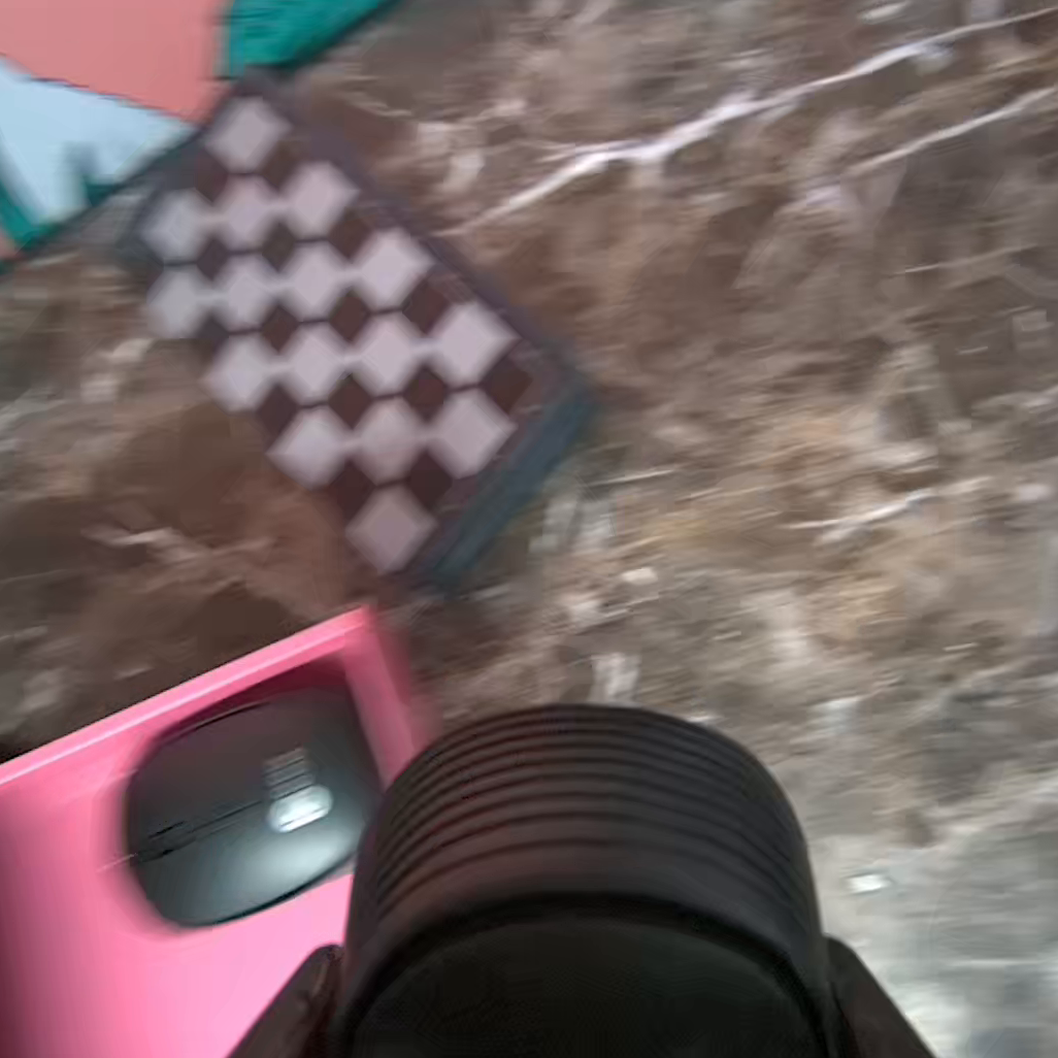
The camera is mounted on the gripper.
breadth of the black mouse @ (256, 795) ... 0.056 metres
